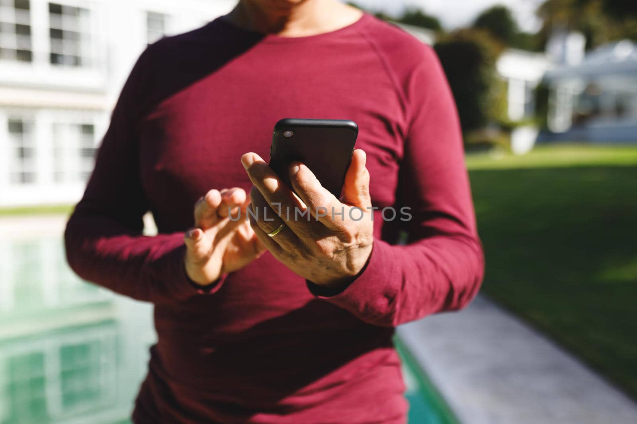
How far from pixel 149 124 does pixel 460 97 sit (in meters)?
21.2

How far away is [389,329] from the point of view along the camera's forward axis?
1231 mm

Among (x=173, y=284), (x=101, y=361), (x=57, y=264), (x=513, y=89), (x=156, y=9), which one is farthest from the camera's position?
(x=513, y=89)

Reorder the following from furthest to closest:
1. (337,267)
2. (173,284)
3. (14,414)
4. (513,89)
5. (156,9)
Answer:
(513,89), (156,9), (14,414), (173,284), (337,267)

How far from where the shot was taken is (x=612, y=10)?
22.2 ft

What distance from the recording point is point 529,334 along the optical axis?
4.41 meters

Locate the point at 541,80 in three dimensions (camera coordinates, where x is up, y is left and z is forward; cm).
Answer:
(742, -1250, 2942)

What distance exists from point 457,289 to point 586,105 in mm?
34360

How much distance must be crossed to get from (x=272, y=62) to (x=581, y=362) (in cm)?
367

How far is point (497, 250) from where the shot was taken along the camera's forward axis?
680 centimetres

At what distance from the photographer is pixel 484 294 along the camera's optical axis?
5574 millimetres

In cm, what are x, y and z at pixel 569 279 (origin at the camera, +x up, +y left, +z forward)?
(-71, -267, 556)

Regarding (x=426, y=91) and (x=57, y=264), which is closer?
(x=426, y=91)

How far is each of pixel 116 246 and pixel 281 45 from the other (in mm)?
593

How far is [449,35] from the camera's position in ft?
72.8

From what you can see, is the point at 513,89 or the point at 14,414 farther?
the point at 513,89

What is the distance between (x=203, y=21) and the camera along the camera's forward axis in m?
16.7

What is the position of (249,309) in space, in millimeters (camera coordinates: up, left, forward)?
(-213, 151, 1140)

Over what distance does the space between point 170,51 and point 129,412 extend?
3.55 m

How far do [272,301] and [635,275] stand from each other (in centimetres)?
542

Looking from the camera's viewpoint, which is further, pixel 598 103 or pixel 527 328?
pixel 598 103

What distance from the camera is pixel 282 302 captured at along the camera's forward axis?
113 cm

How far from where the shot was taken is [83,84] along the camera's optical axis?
15.1m
